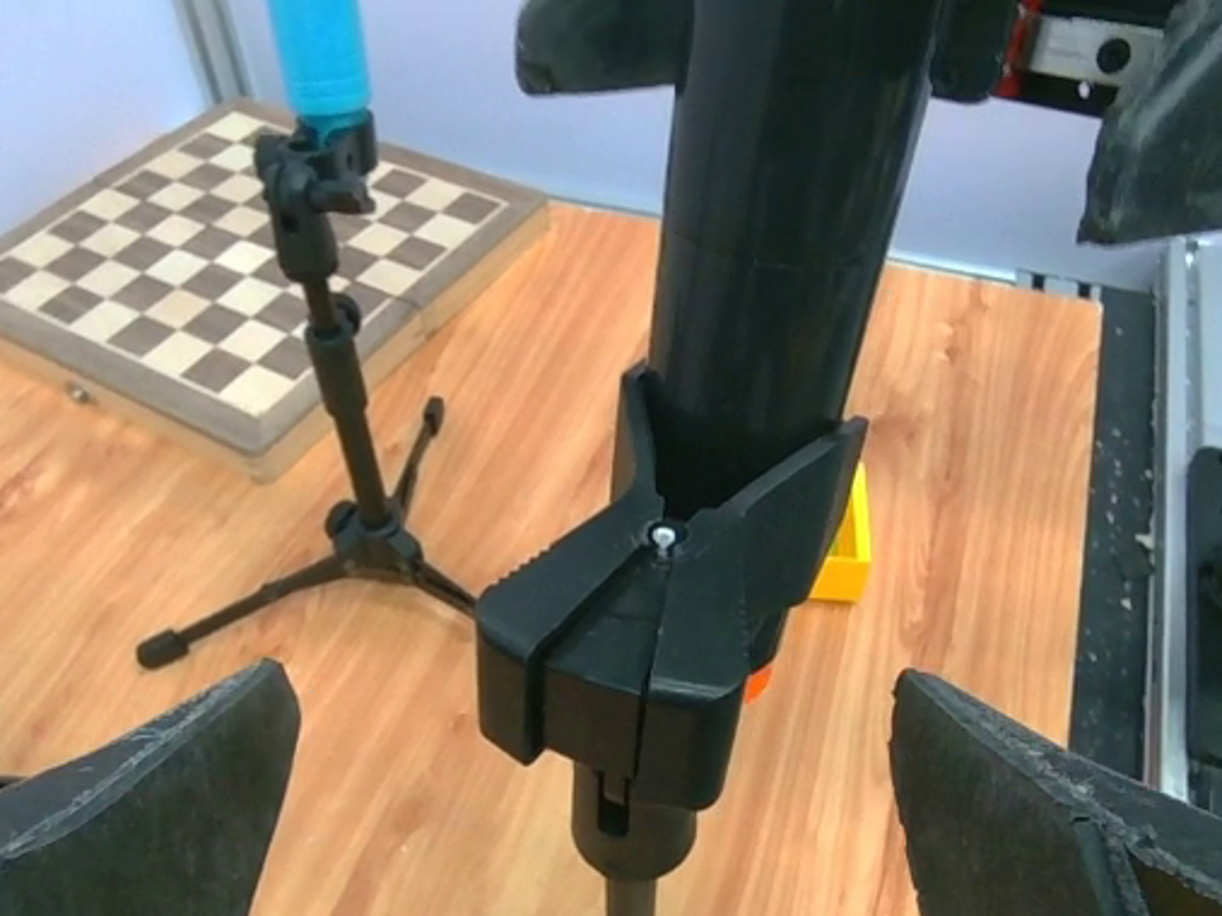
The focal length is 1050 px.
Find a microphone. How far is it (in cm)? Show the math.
Pixel: (326, 90)
Opposite edges: (282, 62), (363, 52)
Span in pixels = √((363 − 282)² + (62 − 52)²) = 82 px
Physical span ≈ 2.9 cm
Distance from the camera = focal length × physical span / span in pixels = 1050 × 2.9 / 82 = 37.1 cm
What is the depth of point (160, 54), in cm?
78.8
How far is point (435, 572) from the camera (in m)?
0.498
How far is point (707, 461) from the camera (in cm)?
17.1
